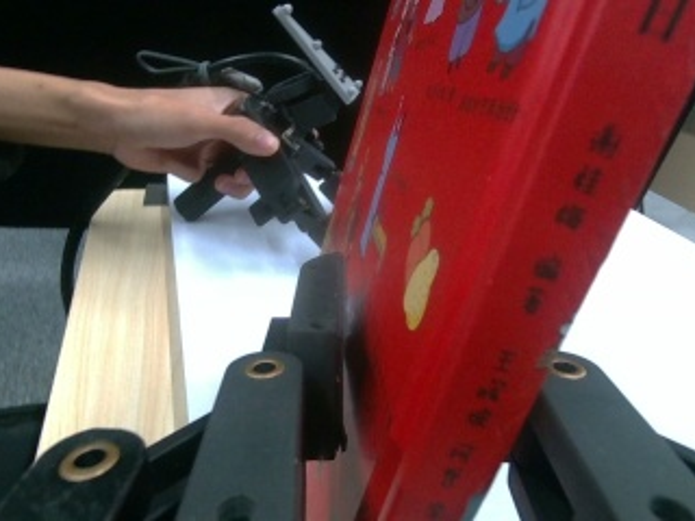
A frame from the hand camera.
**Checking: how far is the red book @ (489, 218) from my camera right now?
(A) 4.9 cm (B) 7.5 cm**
(A) 4.9 cm

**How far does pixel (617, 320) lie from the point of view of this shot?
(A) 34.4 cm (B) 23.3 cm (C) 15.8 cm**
(A) 34.4 cm

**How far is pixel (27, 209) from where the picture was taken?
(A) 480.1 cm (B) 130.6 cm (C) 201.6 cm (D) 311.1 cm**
(B) 130.6 cm

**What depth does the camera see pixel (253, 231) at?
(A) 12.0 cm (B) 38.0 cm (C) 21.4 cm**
(B) 38.0 cm

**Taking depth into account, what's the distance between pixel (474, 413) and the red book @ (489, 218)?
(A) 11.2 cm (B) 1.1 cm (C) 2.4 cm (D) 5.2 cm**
(C) 2.4 cm

